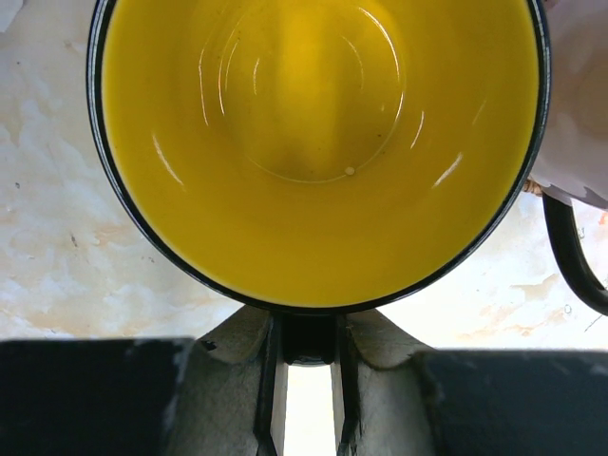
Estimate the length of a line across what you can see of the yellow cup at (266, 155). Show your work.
Real size ~ 8.9 cm
Opposite edges: (102, 155), (533, 155)
Size in the image = 533 - 102 = 431 px
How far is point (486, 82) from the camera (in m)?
0.087
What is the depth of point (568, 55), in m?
0.113
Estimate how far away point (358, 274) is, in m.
0.095
